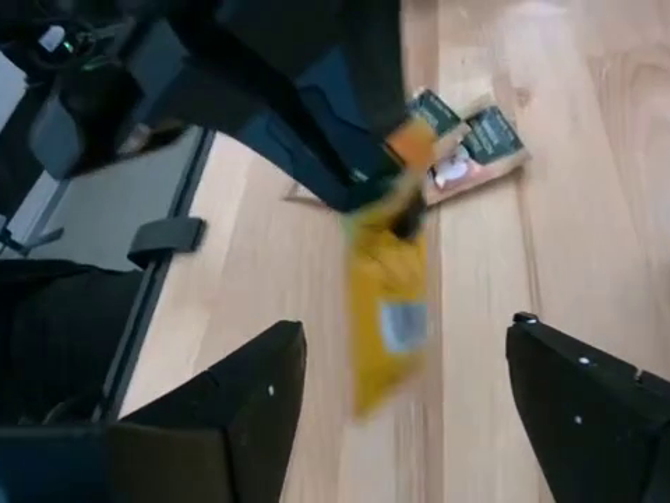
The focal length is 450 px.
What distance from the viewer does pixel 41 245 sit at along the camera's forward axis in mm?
1875

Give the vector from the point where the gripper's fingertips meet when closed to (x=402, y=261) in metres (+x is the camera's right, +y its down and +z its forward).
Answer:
(-0.001, -0.016, 0.000)

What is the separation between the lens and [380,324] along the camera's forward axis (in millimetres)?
102

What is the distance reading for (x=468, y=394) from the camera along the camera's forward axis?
199 millimetres

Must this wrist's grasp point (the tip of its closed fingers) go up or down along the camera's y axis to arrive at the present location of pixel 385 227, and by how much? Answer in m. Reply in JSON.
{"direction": "up", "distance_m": 0.025}

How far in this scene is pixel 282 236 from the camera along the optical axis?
11.42 inches

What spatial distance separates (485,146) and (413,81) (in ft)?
0.307

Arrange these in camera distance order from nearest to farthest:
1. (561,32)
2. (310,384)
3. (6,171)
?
(310,384) → (561,32) → (6,171)

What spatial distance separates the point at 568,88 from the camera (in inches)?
10.52

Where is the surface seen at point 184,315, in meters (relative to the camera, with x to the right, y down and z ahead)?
(-0.093, 0.039, 0.286)

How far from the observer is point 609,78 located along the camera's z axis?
0.855 ft

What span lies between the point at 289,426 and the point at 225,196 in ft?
0.861

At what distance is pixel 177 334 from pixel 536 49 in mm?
296

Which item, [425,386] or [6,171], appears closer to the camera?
[425,386]

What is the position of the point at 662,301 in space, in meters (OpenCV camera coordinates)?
(0.143, 0.022, 0.188)

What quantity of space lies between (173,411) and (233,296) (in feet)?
0.724

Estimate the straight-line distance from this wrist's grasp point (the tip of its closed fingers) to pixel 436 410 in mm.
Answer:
110

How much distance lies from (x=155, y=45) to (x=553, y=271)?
19.0 cm

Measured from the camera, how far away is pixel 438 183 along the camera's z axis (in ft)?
0.846

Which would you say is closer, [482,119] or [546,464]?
[546,464]

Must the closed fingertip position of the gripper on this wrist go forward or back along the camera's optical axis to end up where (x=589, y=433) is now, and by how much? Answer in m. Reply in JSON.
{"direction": "back", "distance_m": 0.038}

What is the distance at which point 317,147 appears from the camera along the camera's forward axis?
121mm

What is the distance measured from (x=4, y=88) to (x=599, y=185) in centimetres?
234.4

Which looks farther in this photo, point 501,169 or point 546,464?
point 501,169

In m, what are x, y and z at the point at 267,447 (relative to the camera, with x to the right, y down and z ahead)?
(-0.011, 0.033, 0.076)

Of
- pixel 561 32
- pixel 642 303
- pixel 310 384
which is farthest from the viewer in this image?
pixel 561 32

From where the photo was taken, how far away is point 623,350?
0.184 meters
